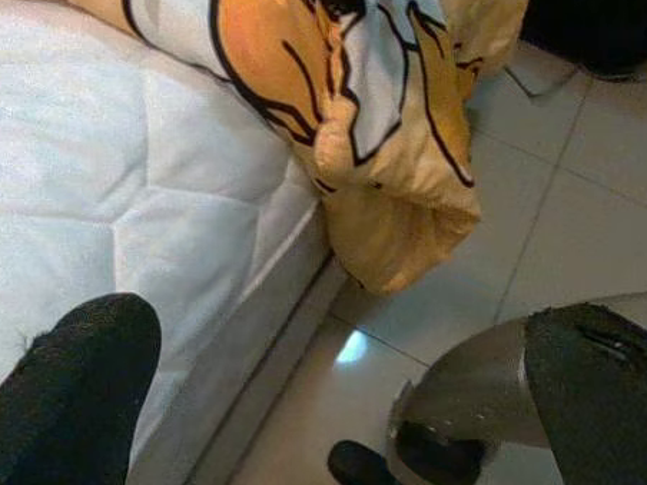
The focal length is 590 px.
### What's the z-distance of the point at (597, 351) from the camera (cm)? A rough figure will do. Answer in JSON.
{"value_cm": 8}

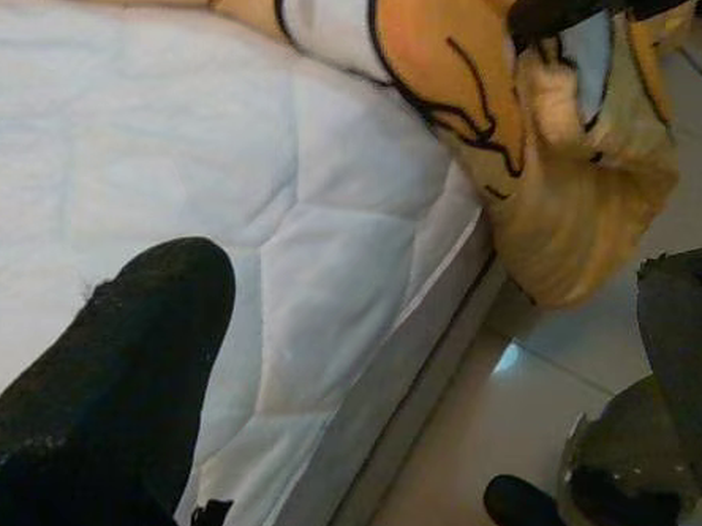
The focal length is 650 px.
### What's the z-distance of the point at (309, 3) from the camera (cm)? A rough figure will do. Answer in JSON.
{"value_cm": 35}

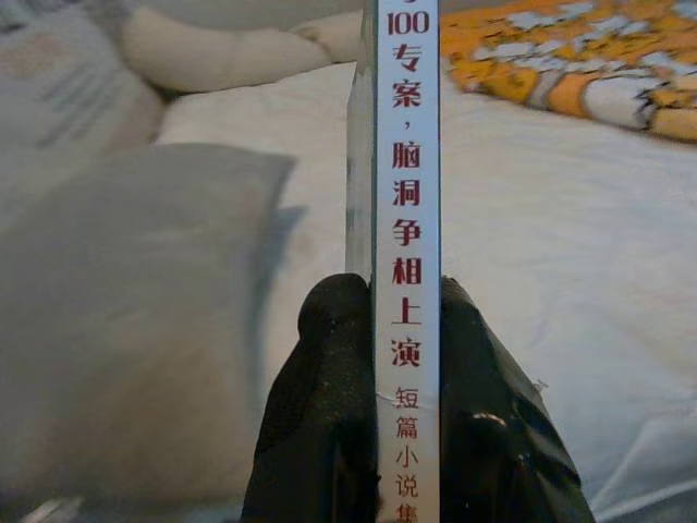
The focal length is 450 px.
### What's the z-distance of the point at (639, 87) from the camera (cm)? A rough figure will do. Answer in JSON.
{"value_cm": 72}

